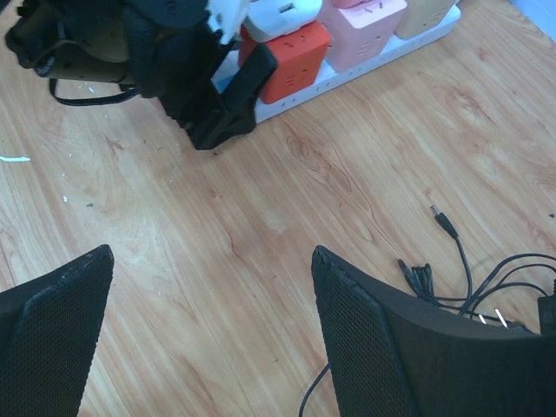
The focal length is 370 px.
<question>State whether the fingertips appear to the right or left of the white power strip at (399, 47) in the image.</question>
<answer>Left</answer>
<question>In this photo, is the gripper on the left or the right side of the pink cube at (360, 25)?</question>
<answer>Left</answer>
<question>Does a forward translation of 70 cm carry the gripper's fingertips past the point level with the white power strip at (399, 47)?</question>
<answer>Yes</answer>
